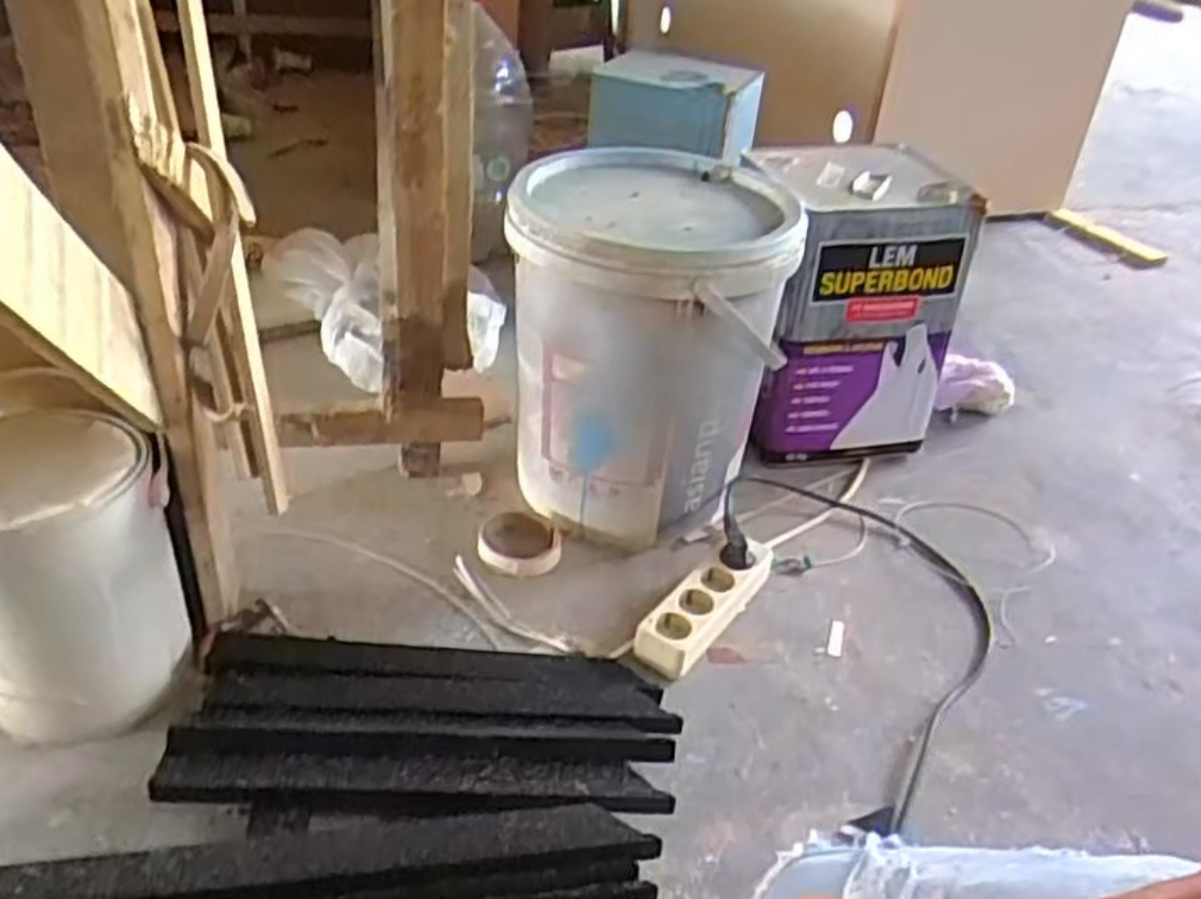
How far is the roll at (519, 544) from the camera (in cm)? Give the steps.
Opposite edges: (476, 544), (561, 544)
Physical size ≈ 9.7 cm
Size in pixels = 561 − 476 = 85 px
Focal length ≈ 970 px
Depth = focal length × physical size / size in pixels = 970 × 9.7 / 85 = 110.7 cm
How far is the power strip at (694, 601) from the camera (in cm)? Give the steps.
Opposite edges: (759, 542), (648, 666)
Physical size ≈ 17.6 cm
Size in pixels = √((759 − 648)² + (666 − 542)²) = 166 px
Depth = focal length × physical size / size in pixels = 970 × 17.6 / 166 = 102.8 cm
